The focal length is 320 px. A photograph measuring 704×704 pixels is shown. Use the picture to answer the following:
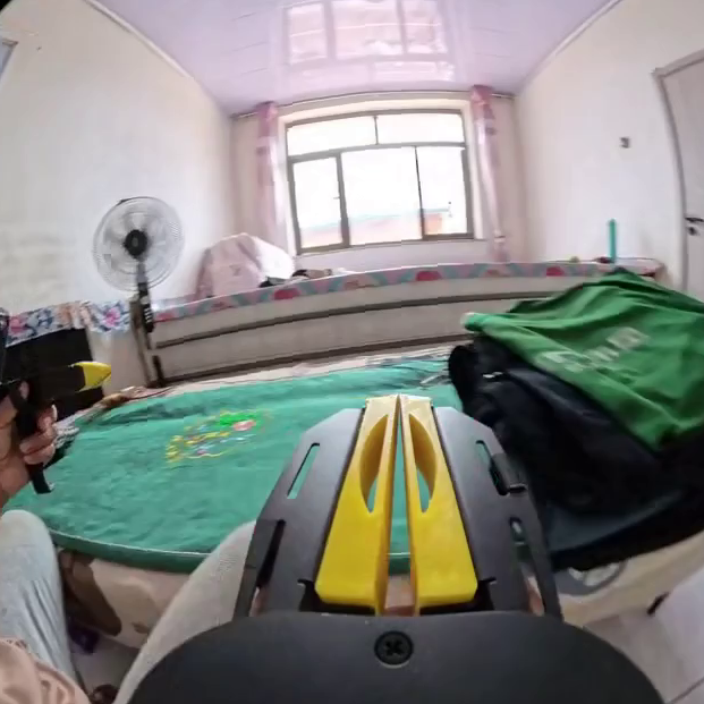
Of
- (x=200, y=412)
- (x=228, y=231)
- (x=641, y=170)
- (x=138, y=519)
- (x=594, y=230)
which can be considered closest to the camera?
(x=138, y=519)

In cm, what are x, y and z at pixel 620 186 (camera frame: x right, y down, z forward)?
(224.0, -159.4, 199.7)

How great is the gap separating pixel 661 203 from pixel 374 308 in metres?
2.387

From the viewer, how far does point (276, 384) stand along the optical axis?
1156mm

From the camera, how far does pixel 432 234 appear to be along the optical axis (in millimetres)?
4195

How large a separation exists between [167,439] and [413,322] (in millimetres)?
1573

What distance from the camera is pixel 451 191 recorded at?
4053mm

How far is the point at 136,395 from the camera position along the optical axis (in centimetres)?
135.9

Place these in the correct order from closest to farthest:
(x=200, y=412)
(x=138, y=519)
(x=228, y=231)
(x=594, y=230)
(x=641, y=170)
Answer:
1. (x=138, y=519)
2. (x=200, y=412)
3. (x=641, y=170)
4. (x=594, y=230)
5. (x=228, y=231)

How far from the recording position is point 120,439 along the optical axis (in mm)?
914

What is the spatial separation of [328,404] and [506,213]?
13.381 feet

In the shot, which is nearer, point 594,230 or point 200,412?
point 200,412

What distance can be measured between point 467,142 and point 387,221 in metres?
1.643

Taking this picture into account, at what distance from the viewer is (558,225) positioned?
310.9 centimetres

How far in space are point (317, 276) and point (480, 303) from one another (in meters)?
1.099

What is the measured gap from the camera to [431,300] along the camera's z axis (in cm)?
200.1

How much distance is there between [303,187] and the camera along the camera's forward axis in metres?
4.135

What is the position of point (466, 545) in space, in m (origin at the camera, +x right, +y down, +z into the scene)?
(0.025, 0.043, 0.059)

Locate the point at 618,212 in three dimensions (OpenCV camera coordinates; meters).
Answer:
(2.277, -1.377, 2.104)

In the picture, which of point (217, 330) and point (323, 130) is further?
point (323, 130)

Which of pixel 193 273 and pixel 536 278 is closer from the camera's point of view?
pixel 536 278

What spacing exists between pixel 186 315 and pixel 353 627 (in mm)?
2374

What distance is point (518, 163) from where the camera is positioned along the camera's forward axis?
363.1 centimetres
